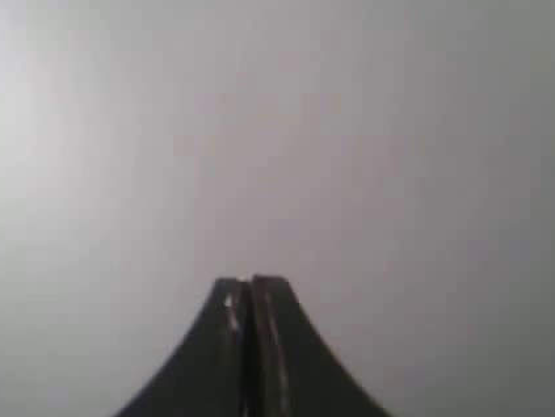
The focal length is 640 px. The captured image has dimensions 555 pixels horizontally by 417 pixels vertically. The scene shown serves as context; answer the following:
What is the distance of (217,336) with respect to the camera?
0.094m

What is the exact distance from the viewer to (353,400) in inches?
3.13

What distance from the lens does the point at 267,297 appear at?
0.352 ft

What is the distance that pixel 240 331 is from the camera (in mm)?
96

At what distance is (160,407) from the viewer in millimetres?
76

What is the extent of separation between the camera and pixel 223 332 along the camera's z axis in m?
0.095

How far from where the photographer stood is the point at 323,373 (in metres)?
0.086

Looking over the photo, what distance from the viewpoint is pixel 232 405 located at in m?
0.079
